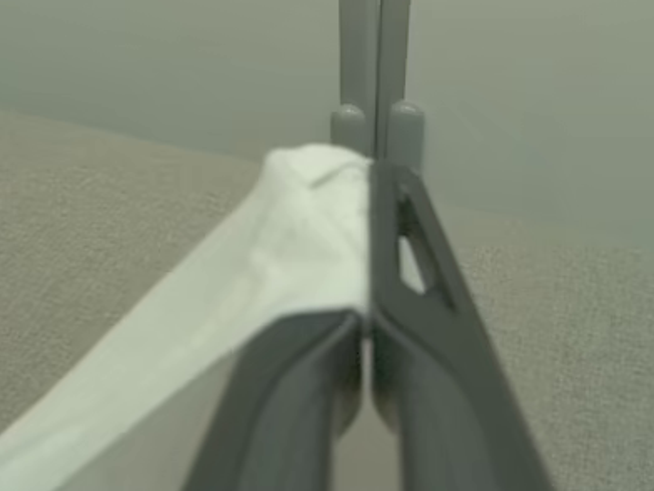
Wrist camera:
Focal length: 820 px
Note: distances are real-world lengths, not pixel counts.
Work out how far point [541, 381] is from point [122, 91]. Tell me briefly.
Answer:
Just about 65.2 cm.
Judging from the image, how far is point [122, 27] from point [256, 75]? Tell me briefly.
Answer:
It's about 15.6 cm.
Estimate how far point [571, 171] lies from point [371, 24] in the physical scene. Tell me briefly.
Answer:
They're about 25.0 cm apart.
